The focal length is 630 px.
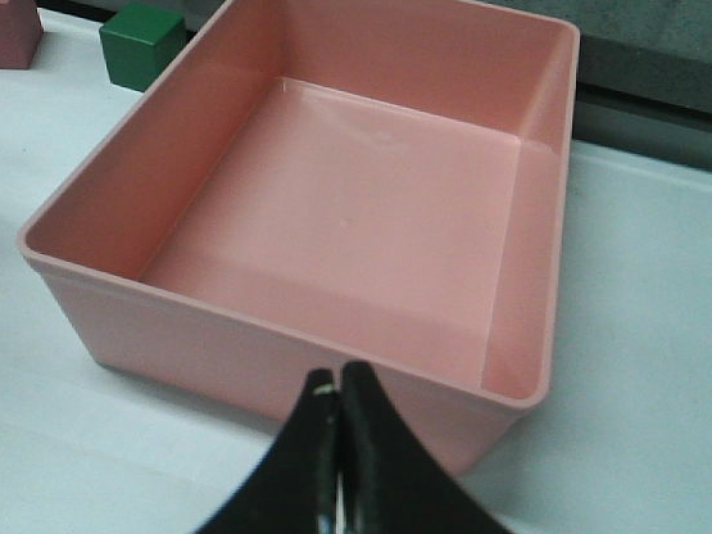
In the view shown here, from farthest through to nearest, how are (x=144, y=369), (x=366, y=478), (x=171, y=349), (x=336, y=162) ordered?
1. (x=336, y=162)
2. (x=144, y=369)
3. (x=171, y=349)
4. (x=366, y=478)

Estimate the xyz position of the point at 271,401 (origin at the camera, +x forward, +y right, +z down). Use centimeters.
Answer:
(32.4, -4.3, 6.8)

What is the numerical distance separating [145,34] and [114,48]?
28 mm

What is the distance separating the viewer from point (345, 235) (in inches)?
17.04

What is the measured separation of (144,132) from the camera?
0.352m

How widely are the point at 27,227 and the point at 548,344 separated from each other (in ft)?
0.770

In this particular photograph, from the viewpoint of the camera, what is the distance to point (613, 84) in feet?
1.599

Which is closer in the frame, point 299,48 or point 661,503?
point 661,503

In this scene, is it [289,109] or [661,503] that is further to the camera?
[289,109]

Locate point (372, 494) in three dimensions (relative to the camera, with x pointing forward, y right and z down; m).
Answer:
(0.075, 0.002, 0.027)

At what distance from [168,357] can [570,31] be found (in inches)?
13.80

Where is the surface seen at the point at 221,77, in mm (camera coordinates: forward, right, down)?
(432, -94, -131)

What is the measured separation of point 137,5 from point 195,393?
0.328 metres

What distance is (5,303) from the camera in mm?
371

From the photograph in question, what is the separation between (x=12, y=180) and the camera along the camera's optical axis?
43.3 cm

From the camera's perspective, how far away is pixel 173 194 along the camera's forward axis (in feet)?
1.333

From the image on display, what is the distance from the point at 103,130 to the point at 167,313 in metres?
0.257

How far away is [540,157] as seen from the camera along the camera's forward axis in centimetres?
42.0

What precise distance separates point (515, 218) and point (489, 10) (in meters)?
0.153

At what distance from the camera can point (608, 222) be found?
1.563 feet

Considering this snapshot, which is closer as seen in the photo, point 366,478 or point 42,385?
point 366,478

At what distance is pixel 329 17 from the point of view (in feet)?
1.602

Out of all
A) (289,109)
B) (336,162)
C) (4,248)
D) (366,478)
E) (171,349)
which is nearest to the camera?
(366,478)
